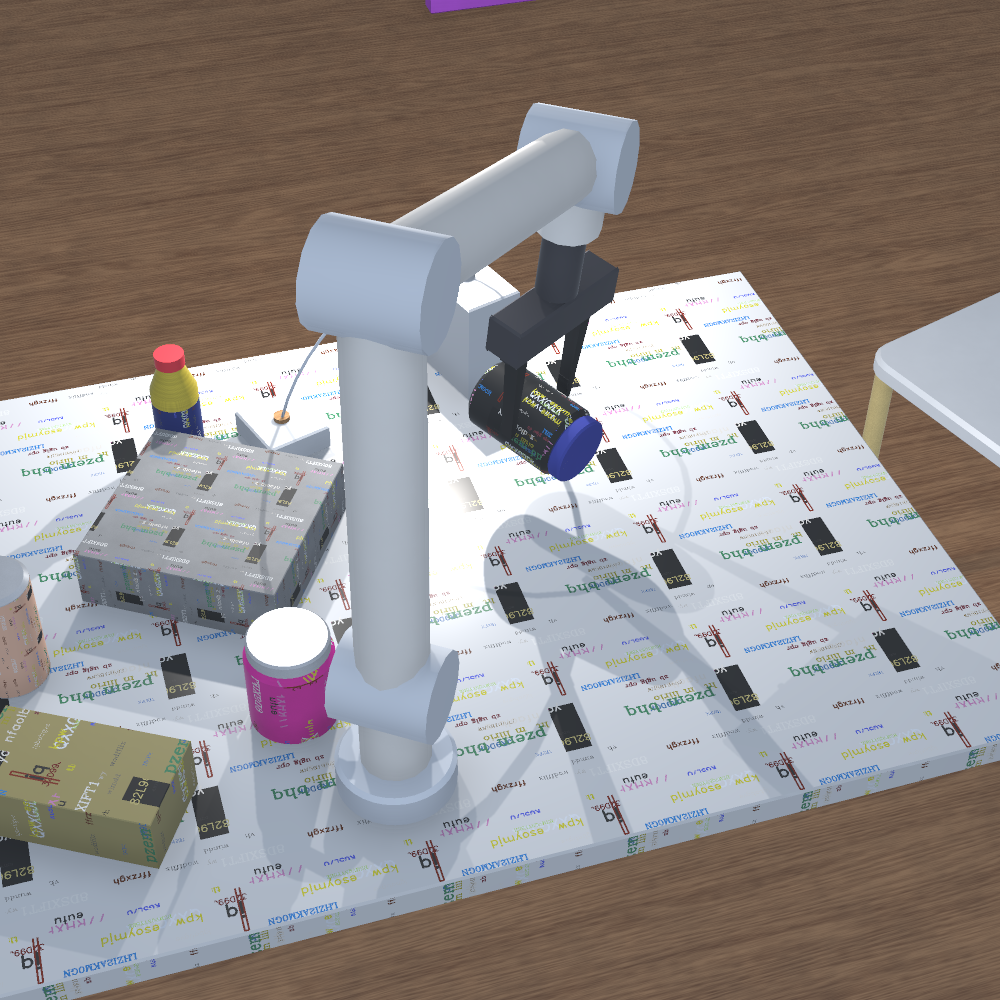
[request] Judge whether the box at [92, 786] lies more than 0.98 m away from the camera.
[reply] Yes
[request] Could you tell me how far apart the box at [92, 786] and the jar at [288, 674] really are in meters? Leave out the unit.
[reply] 0.18
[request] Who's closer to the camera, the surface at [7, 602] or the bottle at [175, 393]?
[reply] surface at [7, 602]
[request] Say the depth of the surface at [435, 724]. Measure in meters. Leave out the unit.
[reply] 1.37
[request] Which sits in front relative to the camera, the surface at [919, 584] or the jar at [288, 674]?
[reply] jar at [288, 674]
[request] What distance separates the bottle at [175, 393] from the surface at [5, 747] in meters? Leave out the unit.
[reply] 0.43
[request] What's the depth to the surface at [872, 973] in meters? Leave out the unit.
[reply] 2.13
